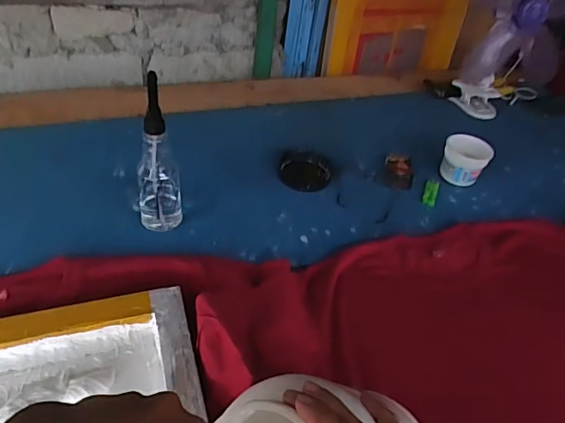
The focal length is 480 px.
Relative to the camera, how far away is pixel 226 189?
0.889m

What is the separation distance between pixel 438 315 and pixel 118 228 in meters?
0.538

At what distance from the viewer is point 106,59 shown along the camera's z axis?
1.241 meters

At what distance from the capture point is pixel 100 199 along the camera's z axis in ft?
2.797

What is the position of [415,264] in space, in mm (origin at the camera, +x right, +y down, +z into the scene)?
(222, 88, 797)

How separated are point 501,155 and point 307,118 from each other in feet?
1.488

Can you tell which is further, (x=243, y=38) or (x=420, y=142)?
(x=243, y=38)

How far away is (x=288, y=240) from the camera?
0.827 metres

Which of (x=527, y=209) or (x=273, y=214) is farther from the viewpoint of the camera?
(x=527, y=209)

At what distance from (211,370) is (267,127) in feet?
2.108

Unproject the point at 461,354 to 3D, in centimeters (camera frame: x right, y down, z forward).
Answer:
(25.4, 20.2, 67.7)

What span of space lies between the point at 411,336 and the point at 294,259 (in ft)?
0.735

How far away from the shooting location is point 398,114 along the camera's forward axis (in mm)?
1213

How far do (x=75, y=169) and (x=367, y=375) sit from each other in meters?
0.642

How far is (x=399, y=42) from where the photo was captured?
4.627 ft

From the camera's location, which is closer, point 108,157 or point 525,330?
point 525,330

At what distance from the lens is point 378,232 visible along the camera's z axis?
2.843 feet

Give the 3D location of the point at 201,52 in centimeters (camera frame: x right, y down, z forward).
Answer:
(-22.5, -44.0, 132.0)

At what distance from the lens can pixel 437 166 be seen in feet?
3.370

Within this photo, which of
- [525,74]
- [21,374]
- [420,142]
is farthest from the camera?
[525,74]

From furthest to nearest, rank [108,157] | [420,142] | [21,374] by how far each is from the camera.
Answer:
[420,142]
[108,157]
[21,374]

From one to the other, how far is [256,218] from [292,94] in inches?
19.66

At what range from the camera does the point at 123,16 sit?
1.191 meters
